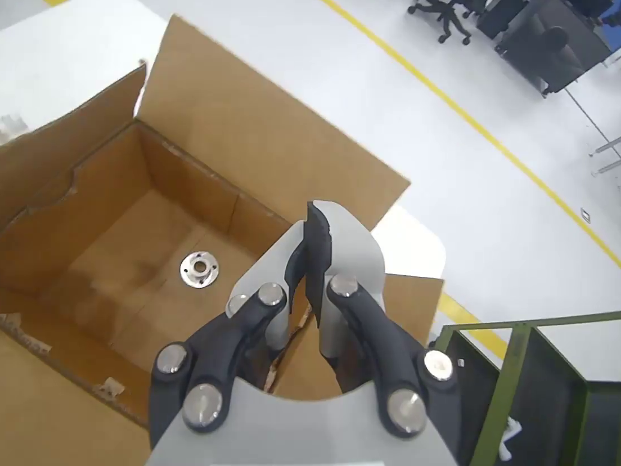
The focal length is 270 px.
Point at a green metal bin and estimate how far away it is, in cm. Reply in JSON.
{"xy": [550, 387], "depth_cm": 79.7}
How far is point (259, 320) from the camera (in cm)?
8.0
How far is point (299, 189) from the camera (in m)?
0.310
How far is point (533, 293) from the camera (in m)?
1.582
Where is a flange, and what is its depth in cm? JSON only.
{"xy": [199, 269], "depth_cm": 41.9}
